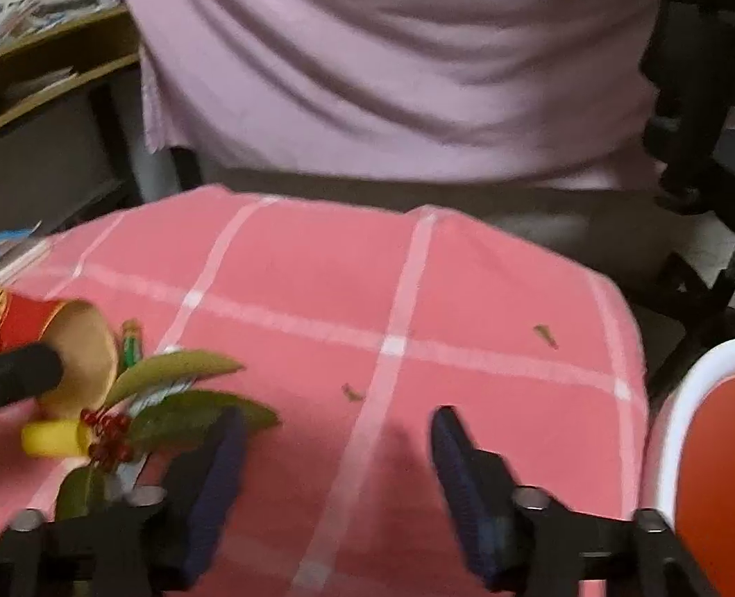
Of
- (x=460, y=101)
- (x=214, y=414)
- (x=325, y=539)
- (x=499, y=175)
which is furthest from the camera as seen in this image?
(x=499, y=175)

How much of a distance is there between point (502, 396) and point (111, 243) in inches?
9.74

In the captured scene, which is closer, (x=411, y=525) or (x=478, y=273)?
(x=411, y=525)

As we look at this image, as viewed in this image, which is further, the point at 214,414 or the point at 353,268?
the point at 353,268

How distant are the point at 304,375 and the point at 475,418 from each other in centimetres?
7.0

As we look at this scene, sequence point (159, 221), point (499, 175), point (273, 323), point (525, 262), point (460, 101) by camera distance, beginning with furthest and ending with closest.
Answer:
point (499, 175) > point (460, 101) > point (159, 221) > point (525, 262) > point (273, 323)

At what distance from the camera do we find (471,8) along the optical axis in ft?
2.118

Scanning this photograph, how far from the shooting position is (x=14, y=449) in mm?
129

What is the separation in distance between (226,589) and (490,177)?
88.7 centimetres

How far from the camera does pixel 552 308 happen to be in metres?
0.192

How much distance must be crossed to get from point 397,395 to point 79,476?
119mm

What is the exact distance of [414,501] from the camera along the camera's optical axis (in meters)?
0.127

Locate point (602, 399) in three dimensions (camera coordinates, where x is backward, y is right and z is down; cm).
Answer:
(-15.5, 9.9, 4.1)

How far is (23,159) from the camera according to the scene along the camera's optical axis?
0.839 m

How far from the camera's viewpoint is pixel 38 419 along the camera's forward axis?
0.468 feet

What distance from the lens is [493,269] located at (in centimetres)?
20.8

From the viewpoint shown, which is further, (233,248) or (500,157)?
(500,157)

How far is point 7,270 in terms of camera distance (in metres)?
0.243

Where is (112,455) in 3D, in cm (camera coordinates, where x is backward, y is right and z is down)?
(-12.3, -8.8, 5.6)

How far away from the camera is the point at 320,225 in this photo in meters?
0.239

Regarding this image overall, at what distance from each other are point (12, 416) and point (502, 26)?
34.55 inches

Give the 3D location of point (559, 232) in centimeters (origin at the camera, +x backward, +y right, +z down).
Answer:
(-97.1, 47.7, -16.1)

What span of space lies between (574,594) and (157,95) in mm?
1113
